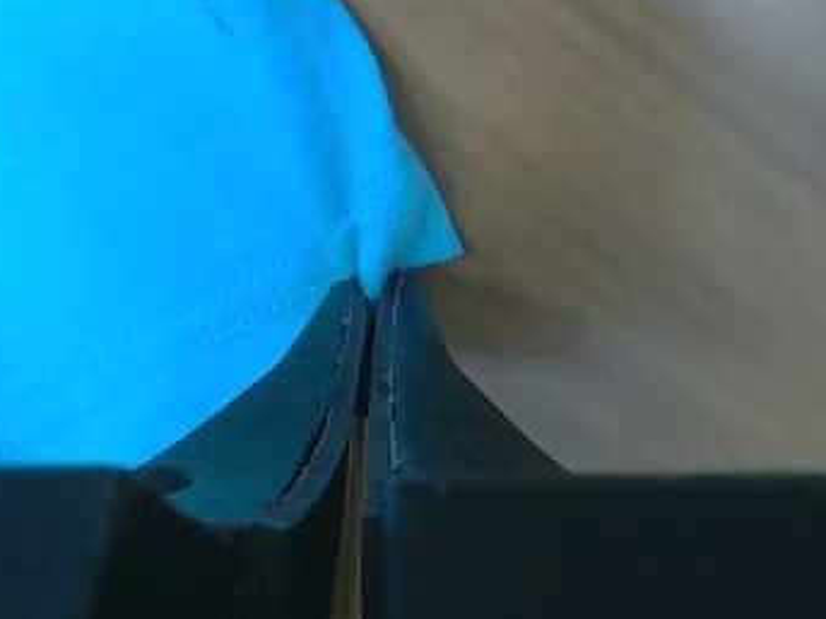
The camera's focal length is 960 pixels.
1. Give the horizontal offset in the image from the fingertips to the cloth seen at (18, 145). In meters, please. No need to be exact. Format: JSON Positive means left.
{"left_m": 0.06}
